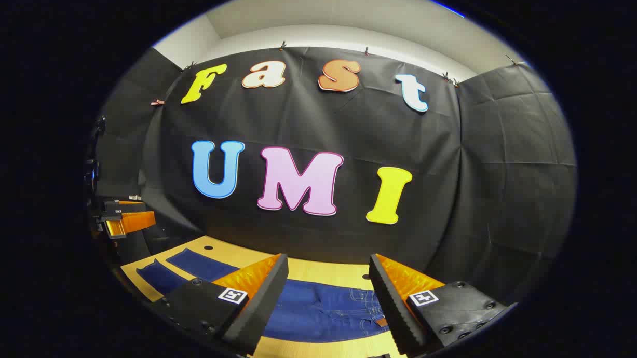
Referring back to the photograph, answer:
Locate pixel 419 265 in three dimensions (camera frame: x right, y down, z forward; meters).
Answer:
(0.590, 0.577, 0.716)

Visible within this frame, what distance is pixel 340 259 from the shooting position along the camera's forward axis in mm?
756

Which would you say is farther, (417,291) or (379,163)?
(379,163)

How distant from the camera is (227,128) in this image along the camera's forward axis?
27.20 inches

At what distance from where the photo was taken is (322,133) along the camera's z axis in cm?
67.1

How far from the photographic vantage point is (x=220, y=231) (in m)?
0.778

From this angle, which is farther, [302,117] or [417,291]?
[302,117]

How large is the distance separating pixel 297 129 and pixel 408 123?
0.491m

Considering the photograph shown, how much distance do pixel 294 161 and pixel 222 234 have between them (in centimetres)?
63.4

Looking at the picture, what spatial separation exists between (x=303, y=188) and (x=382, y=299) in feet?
2.099

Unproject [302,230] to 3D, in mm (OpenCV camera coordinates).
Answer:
(-74, 271, 742)

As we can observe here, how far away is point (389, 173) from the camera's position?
0.665 metres

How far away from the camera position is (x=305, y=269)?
0.692 metres

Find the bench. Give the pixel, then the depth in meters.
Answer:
[323, 272], 0.675 meters

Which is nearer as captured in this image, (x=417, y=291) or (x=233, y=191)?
(x=417, y=291)

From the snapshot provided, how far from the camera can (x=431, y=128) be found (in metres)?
0.604

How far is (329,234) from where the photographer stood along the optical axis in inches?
29.00

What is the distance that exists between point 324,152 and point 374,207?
1.155 feet
